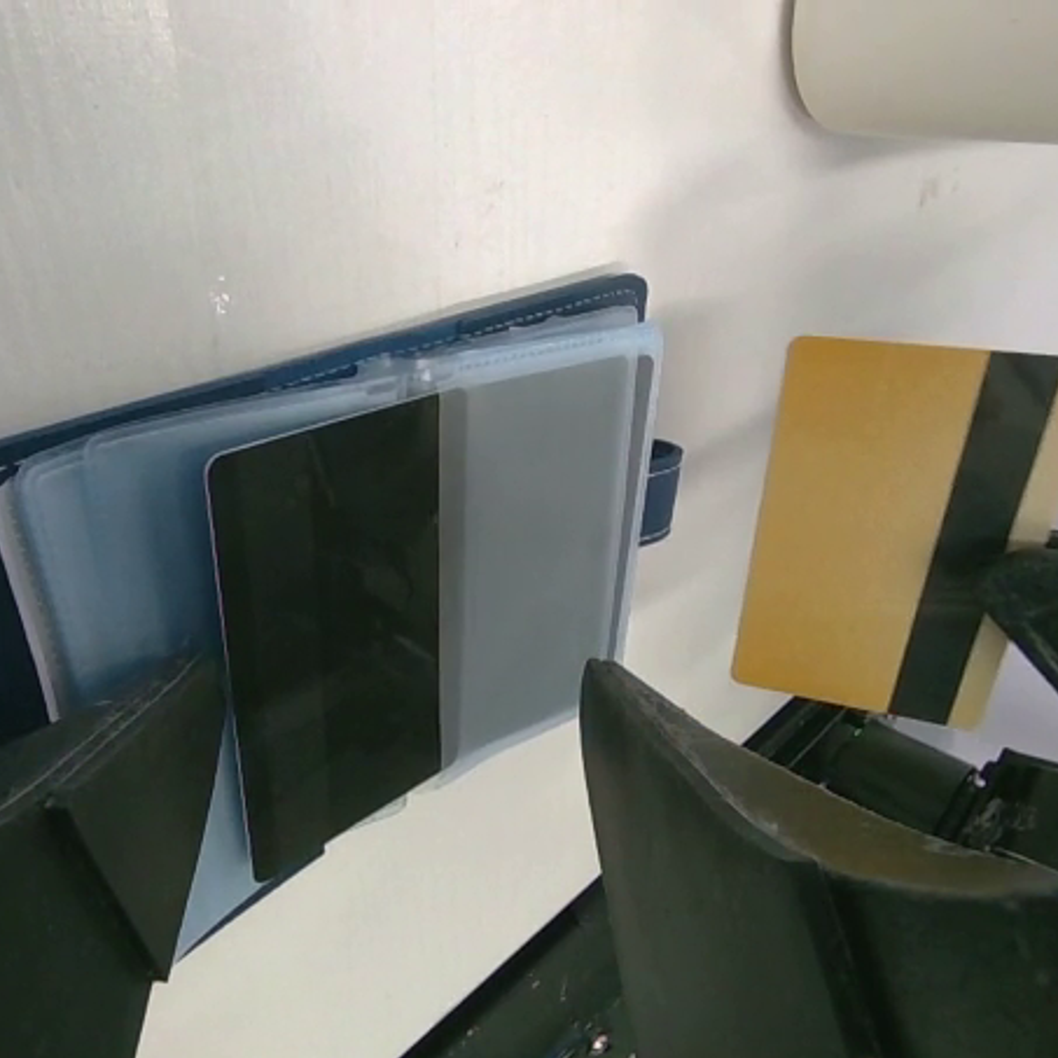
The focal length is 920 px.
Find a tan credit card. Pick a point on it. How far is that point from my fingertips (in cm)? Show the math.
Where the fingertips would meet: at (393, 669), depth ~ 15.0 cm
Tan credit card: at (921, 461), depth ~ 17.9 cm
Ahead = object depth - fingertip depth = 17.9 - 15.0 = 2.9 cm
Right of the fingertips ~ 10.3 cm
Down from the fingertips ~ -3.8 cm
Straight-line distance = sqrt(ahead**2 + right**2 + down**2) = sqrt(2.9**2 + 10.3**2 + (-3.8)**2) = 11.4 cm
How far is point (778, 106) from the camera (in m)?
0.227
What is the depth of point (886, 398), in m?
0.177
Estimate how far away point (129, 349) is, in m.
0.132
